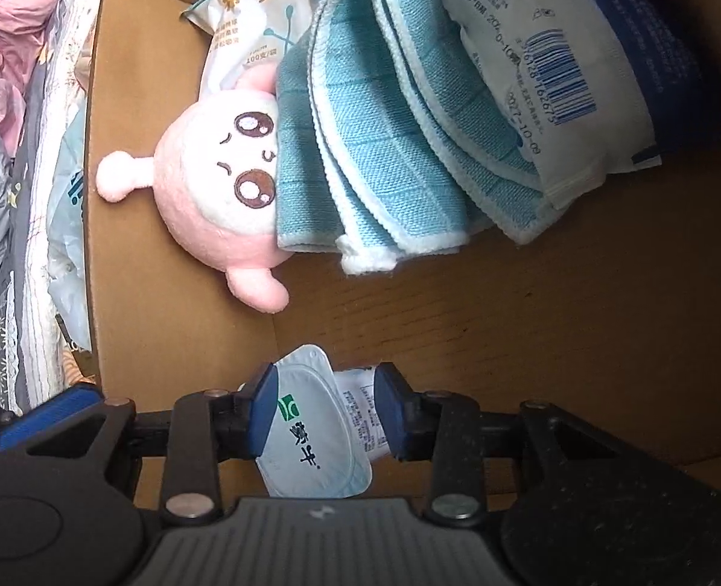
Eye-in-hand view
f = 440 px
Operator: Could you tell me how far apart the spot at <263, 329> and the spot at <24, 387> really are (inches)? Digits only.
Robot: 18.6
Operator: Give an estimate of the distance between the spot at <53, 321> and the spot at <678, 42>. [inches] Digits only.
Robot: 24.4
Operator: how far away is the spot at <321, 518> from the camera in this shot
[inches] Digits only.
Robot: 2.2
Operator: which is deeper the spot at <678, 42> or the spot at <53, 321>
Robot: spot at <53, 321>
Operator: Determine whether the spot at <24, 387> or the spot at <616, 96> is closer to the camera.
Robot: spot at <616, 96>
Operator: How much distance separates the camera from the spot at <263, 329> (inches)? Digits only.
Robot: 10.3
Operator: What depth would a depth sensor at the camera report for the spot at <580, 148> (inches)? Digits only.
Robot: 5.3
